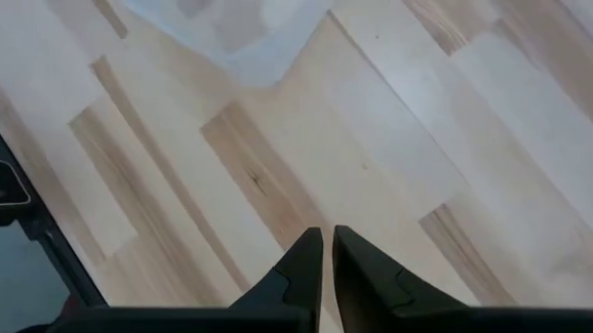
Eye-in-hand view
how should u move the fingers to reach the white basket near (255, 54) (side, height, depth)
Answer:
The move is 41 mm to the left, 60 mm up and 177 mm forward.
